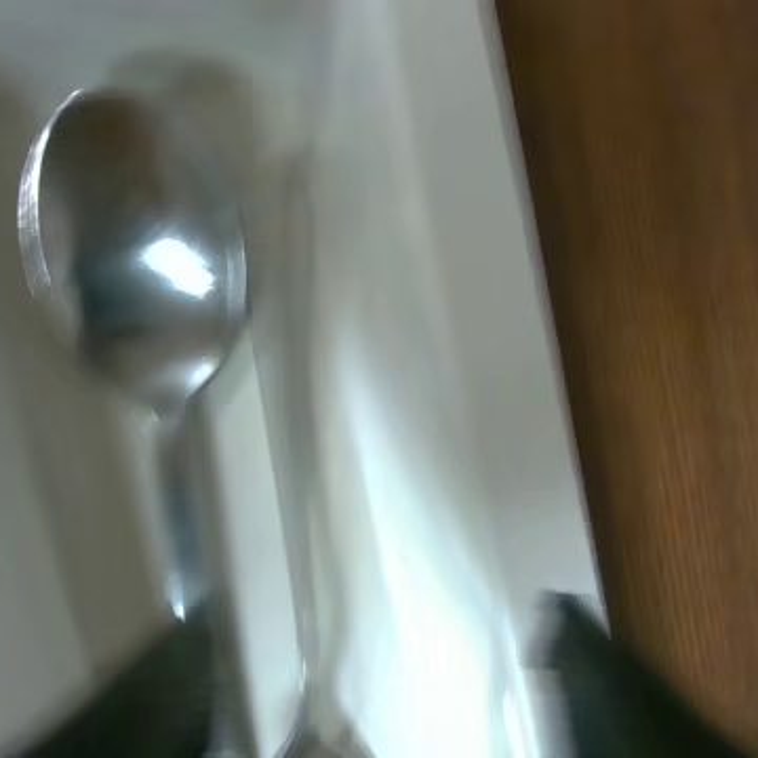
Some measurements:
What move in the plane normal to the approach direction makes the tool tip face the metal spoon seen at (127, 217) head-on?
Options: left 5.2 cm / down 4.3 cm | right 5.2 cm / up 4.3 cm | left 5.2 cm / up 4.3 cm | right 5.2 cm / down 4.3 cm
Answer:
left 5.2 cm / up 4.3 cm
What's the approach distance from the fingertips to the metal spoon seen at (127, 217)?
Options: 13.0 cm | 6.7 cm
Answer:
6.7 cm
